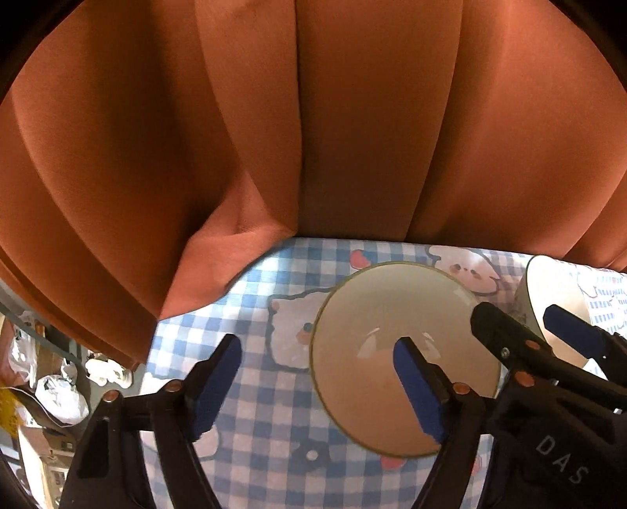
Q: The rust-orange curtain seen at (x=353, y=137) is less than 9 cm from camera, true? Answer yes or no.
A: no
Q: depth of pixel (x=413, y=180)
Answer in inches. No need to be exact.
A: approx. 7 in
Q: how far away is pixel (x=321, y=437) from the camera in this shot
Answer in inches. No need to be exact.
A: approx. 6 in
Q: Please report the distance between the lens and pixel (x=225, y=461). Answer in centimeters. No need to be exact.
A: approx. 14 cm
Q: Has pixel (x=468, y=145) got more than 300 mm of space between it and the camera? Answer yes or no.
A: no
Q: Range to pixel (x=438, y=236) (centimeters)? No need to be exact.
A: approx. 27 cm
